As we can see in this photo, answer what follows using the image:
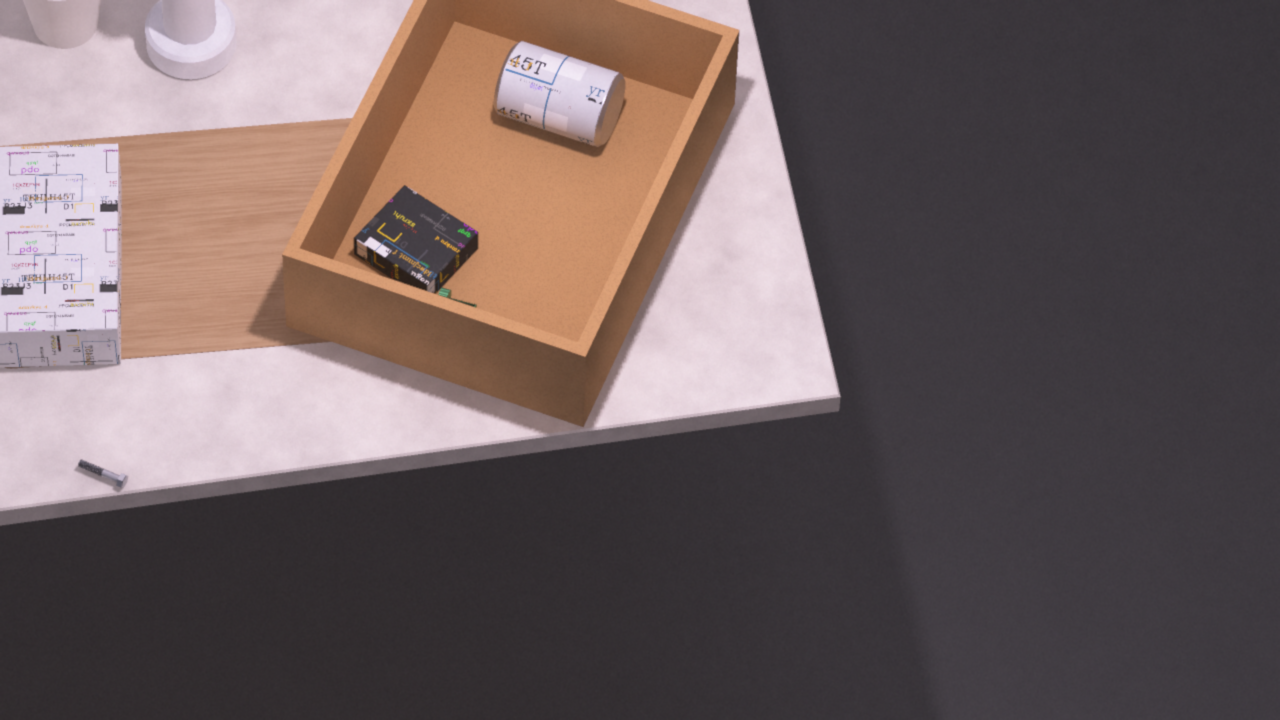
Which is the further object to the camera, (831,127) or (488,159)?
(831,127)

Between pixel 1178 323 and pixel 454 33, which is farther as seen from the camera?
pixel 1178 323

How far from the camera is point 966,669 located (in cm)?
551.2

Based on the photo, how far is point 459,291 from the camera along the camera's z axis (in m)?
5.026

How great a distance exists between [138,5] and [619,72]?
477mm

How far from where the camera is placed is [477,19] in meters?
5.183

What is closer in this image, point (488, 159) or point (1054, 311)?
point (488, 159)

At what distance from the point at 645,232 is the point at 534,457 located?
0.751 m

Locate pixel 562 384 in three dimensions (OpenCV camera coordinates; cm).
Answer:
(-7.1, 2.3, 490.3)

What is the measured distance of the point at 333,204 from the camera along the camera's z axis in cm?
497.6

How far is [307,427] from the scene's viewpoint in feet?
16.222

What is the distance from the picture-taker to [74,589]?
5540 mm

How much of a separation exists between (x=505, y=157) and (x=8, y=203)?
479mm

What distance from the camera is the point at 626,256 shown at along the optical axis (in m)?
4.911

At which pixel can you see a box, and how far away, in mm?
(416,242), 5021 mm

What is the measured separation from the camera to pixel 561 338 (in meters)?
4.860

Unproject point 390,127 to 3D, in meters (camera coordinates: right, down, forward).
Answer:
(-0.238, -0.222, 5.091)

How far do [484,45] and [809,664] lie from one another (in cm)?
77.4
